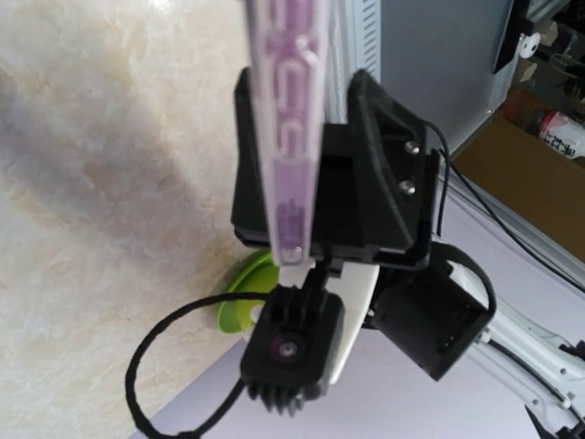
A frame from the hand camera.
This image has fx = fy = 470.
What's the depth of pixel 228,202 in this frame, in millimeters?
471
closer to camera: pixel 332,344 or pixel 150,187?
pixel 332,344
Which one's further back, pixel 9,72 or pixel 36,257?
pixel 36,257
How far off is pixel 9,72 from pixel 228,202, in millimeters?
261
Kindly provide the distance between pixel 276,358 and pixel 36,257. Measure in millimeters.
247
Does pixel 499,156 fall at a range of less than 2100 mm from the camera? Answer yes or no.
yes
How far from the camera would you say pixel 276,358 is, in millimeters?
183
